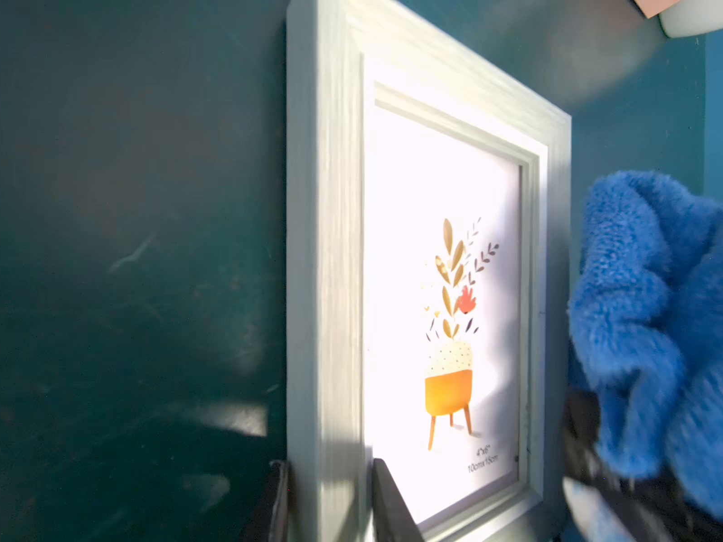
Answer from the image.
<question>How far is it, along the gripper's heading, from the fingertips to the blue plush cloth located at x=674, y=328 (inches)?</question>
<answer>Roughly 0.7 in.</answer>
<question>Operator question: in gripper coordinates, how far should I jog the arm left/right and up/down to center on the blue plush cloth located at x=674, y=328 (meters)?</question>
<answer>Right 0.110 m and up 0.032 m.</answer>
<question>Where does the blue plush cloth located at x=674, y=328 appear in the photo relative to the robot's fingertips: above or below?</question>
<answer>Above.</answer>
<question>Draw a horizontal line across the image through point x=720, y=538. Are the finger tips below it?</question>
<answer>No.</answer>
